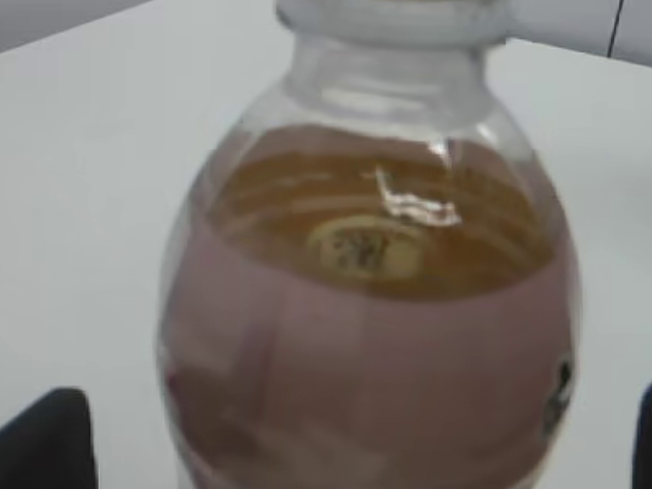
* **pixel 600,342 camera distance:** 335 mm
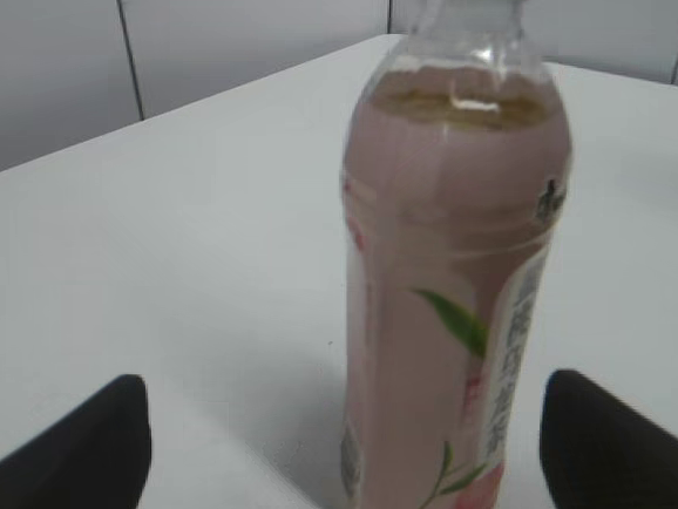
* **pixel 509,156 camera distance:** 130 mm
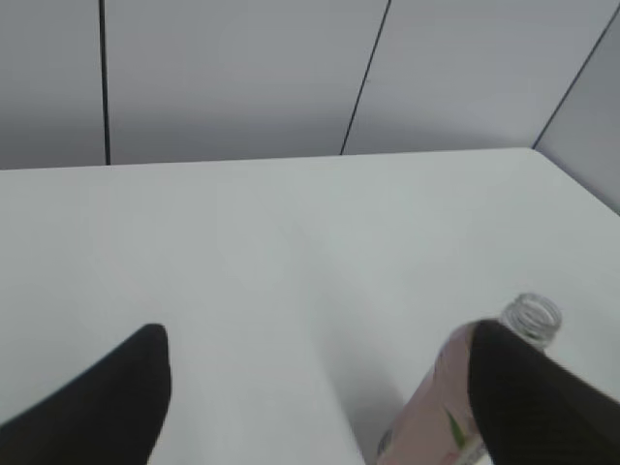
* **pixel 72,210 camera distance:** 539 mm
